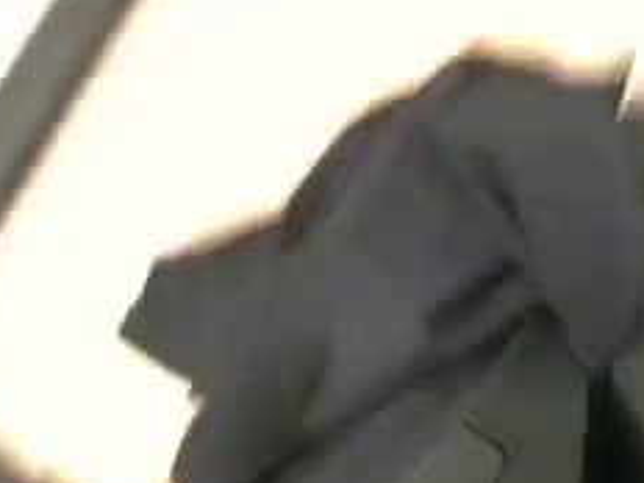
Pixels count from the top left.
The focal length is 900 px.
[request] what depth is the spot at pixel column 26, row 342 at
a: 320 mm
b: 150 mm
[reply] a
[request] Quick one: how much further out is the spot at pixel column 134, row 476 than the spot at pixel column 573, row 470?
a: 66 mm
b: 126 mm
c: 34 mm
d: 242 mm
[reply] d
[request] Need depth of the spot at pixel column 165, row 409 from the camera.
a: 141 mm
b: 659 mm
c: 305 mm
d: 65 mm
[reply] c
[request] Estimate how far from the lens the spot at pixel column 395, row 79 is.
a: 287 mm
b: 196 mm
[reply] a
